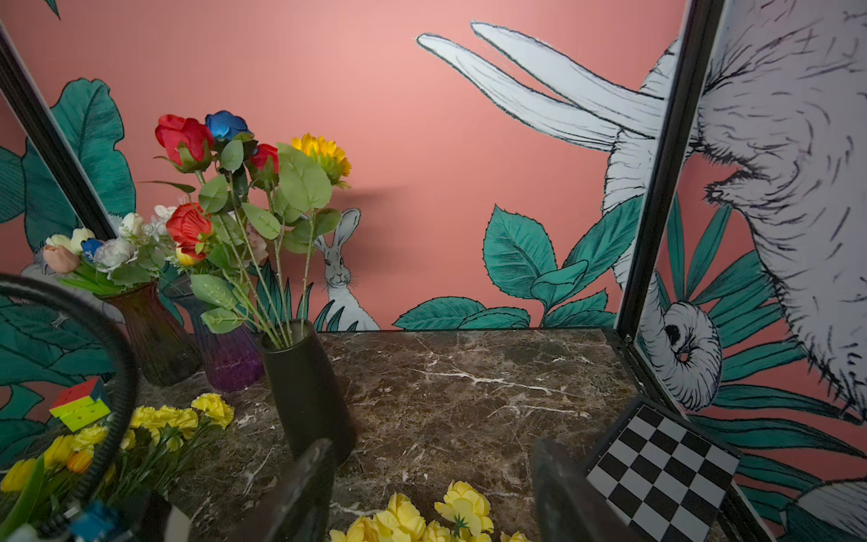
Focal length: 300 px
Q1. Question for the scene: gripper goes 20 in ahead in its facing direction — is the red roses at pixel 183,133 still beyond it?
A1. No.

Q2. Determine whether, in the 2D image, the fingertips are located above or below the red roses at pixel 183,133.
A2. Below.

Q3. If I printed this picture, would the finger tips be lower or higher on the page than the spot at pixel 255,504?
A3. Higher.

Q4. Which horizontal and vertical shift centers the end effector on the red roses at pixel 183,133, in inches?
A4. Left: 11.6 in; up: 2.8 in.

